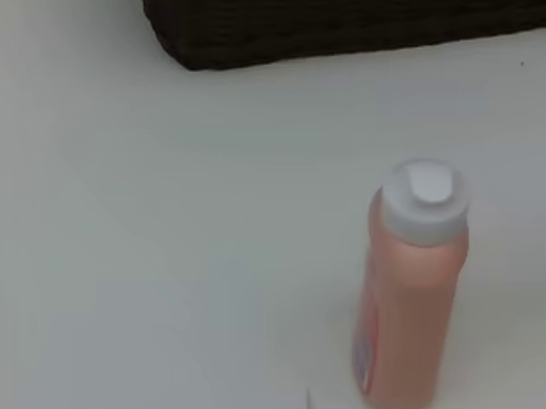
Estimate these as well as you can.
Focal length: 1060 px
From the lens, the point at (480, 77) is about 22.3 inches away.
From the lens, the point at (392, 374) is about 15.6 inches away.
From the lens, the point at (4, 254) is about 18.9 inches away.
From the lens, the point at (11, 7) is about 24.0 inches away.
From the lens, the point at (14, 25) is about 23.6 inches away.
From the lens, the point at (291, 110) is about 21.6 inches away.
